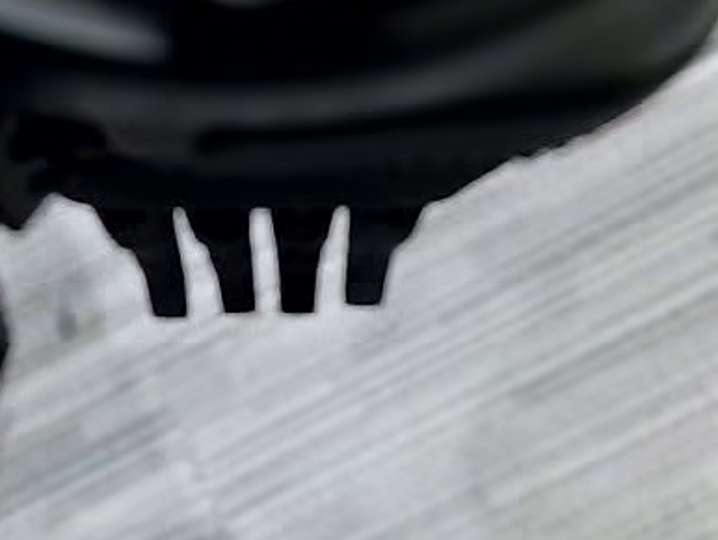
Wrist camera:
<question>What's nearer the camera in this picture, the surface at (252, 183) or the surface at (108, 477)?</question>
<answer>The surface at (252, 183) sits closer.</answer>
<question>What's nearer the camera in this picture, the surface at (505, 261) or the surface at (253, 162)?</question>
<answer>The surface at (253, 162) sits closer.</answer>
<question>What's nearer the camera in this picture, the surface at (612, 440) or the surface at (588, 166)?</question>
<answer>The surface at (612, 440) sits closer.</answer>
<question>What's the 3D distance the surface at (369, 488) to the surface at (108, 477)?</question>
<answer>Straight line: 33.0 cm.</answer>
